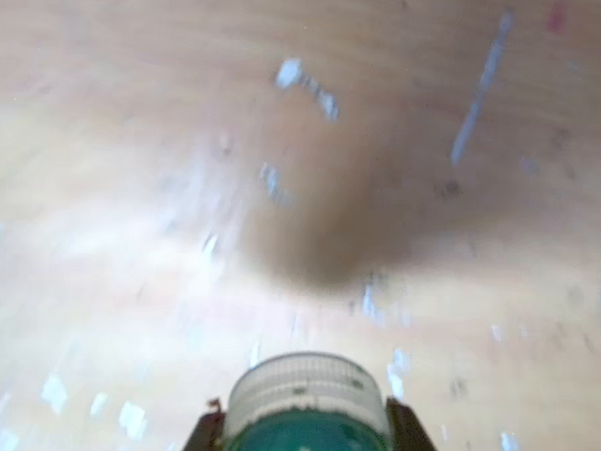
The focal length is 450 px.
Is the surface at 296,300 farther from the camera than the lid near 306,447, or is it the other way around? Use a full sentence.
Of the surface at 296,300 and the lid near 306,447, the one with the larger depth is the surface at 296,300.
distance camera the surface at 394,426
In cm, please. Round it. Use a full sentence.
From where the picture was taken, the surface at 394,426 is about 9 cm away.
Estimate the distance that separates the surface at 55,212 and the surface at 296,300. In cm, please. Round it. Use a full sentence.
The distance from the surface at 55,212 to the surface at 296,300 is 6 cm.
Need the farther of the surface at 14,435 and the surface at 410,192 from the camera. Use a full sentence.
In this photo, of the surface at 14,435 and the surface at 410,192, the more distant one is the surface at 14,435.
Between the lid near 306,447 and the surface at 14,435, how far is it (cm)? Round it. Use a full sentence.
The actual distance between the surface at 14,435 and the lid near 306,447 is close to 12 cm.
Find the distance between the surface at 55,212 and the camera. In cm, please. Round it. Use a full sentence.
The surface at 55,212 has a depth from the camera of 11 cm.
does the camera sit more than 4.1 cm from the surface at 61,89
yes
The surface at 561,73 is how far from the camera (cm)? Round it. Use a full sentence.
The surface at 561,73 has a depth from the camera of 9 cm.
